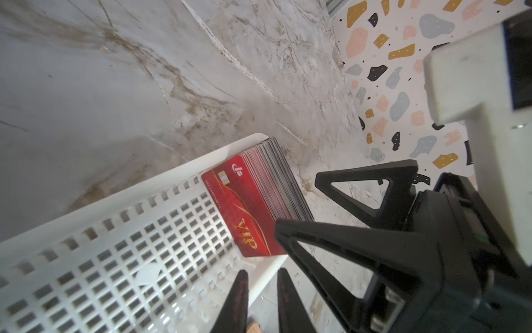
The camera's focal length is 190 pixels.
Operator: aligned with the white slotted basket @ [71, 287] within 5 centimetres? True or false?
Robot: False
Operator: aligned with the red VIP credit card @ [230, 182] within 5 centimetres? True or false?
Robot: True
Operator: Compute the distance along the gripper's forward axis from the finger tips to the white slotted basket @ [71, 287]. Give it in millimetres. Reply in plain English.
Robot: The remaining forward travel before the fingers are even with the white slotted basket @ [71, 287] is 7 millimetres.
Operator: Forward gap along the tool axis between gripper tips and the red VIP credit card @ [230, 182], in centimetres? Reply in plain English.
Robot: Counting only the direction the gripper points, the red VIP credit card @ [230, 182] is ahead of the jaw tips by 7.4 centimetres.
